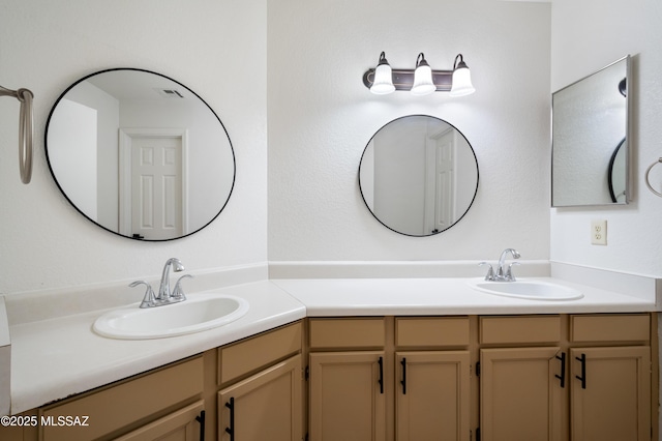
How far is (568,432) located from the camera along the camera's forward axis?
1.25 meters

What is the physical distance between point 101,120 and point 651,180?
242 cm

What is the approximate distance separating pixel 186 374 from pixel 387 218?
4.19 feet

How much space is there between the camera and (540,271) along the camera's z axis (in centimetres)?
177

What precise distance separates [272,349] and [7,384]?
69cm

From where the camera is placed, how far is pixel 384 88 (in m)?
1.65

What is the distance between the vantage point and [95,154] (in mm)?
1165

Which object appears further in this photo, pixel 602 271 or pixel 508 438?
pixel 602 271

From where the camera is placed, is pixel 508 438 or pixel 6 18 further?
pixel 508 438

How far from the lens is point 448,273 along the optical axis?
68.4 inches

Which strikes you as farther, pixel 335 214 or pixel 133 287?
pixel 335 214

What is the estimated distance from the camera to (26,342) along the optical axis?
2.85ft

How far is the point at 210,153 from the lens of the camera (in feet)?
4.81

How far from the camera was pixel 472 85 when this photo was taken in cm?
174

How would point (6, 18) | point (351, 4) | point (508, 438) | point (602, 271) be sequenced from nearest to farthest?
point (6, 18) → point (508, 438) → point (602, 271) → point (351, 4)

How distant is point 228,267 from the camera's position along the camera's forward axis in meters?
1.54

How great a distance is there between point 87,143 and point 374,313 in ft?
4.49

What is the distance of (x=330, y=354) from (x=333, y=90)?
1.46 metres

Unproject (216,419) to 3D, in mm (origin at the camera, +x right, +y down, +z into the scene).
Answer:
(-384, 669, 956)

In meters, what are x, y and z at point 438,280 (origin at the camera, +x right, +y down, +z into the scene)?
(0.64, 0.35, 1.70)

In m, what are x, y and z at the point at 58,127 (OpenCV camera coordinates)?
(-1.04, -0.35, 1.08)

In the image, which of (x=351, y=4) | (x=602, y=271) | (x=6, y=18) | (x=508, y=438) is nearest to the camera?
(x=6, y=18)

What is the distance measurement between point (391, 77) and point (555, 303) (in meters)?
1.42
